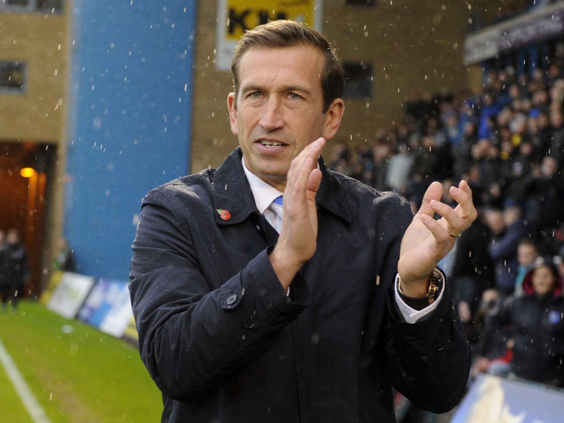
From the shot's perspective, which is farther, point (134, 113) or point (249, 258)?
point (134, 113)

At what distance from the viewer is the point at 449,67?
43.5 m

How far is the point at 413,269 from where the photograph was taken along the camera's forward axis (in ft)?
13.0

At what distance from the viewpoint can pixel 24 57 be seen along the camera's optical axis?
177ft

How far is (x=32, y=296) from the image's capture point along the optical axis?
190 ft

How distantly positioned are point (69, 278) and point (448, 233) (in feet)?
135

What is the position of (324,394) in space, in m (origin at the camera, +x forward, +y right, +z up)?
(3.97, 0.10, -0.41)

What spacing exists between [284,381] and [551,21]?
92.0 ft

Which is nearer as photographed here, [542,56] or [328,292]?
[328,292]

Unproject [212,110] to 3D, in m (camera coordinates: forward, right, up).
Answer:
(38.90, -1.54, 2.21)

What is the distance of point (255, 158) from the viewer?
435 centimetres

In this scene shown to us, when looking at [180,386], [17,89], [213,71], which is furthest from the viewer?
[17,89]

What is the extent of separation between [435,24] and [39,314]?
12.3m

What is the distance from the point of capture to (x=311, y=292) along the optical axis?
4000 mm

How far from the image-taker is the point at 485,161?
72.2ft

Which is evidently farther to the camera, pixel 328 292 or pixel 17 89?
pixel 17 89

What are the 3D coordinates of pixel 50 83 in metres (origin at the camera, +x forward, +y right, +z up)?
(53.92, -7.04, 3.91)

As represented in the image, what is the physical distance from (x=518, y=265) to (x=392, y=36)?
27.8m

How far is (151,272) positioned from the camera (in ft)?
13.1

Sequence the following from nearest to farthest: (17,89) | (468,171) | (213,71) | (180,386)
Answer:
(180,386), (468,171), (213,71), (17,89)

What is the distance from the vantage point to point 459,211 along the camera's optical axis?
4.01 m

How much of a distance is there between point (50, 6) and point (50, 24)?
1.79 feet

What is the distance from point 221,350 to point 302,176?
0.40 metres
